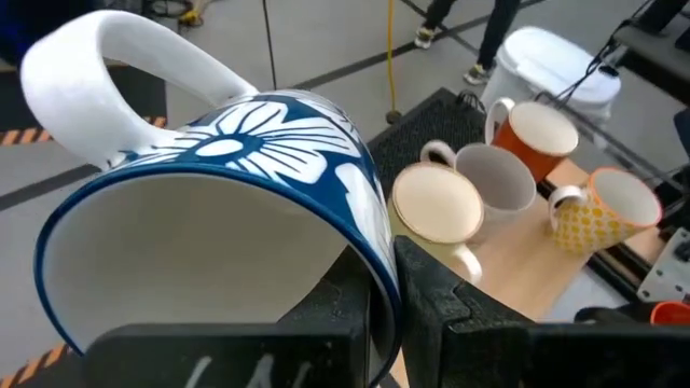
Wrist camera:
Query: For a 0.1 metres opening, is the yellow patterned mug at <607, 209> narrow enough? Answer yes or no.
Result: yes
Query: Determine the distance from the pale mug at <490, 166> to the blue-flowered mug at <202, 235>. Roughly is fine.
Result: around 0.39 metres
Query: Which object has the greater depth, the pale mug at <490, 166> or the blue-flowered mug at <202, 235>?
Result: the pale mug
